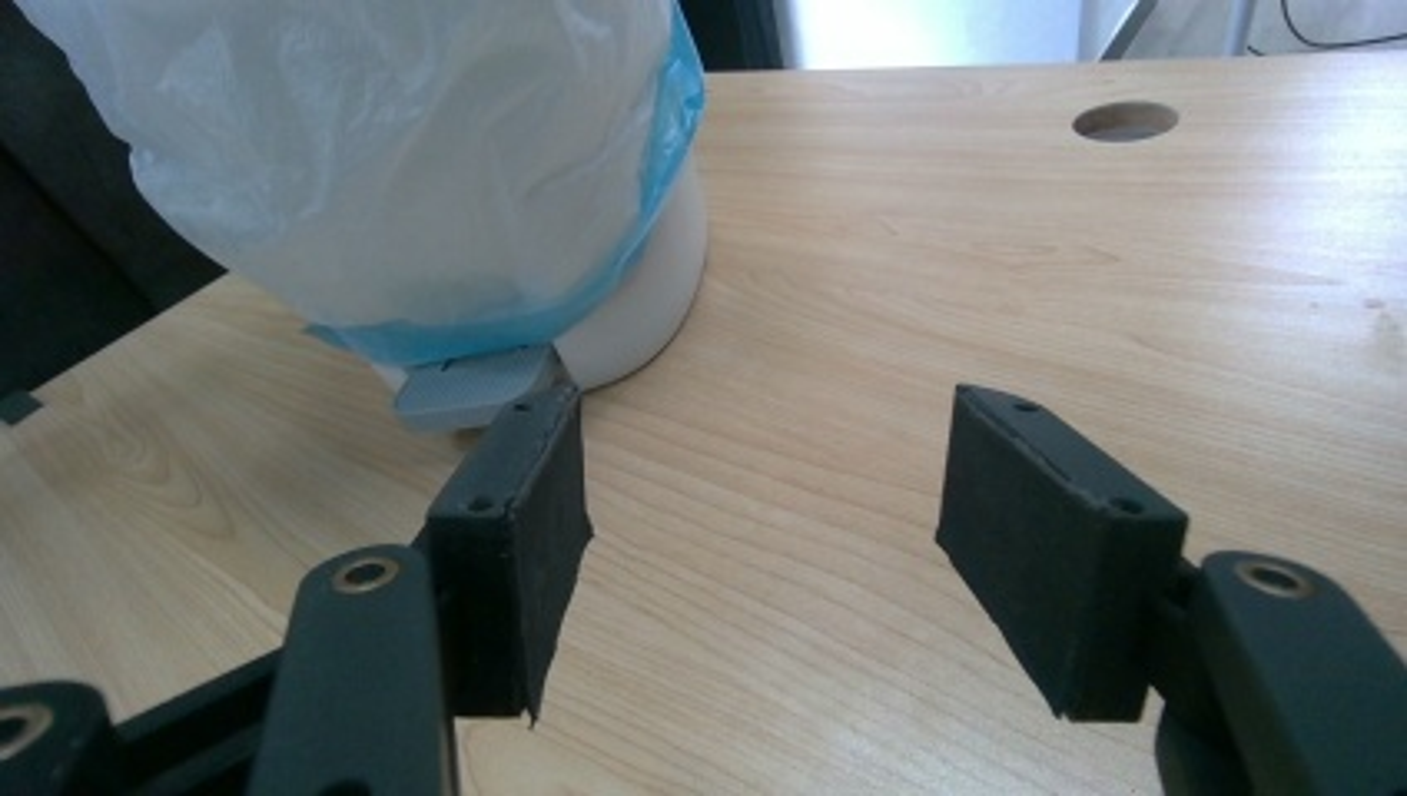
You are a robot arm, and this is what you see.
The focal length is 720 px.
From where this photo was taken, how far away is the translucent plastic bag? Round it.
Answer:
22cm
